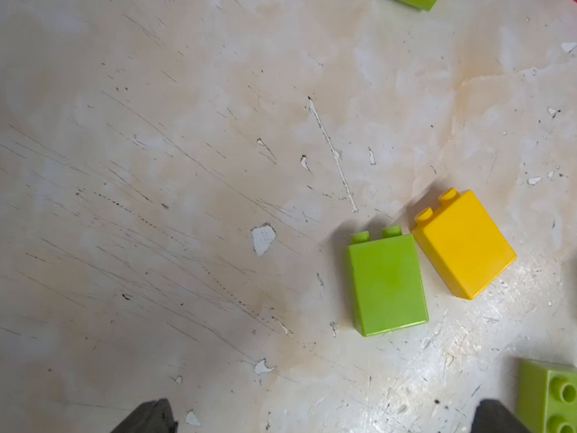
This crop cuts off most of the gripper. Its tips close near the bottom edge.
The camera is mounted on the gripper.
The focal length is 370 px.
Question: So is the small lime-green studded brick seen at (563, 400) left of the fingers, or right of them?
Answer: right

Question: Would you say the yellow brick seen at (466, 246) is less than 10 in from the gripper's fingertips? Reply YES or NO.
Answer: YES

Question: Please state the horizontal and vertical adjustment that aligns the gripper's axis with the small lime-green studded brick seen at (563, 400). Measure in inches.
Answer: right: 4.4 and down: 2.3

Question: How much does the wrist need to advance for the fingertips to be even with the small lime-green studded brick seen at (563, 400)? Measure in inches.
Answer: 2.0

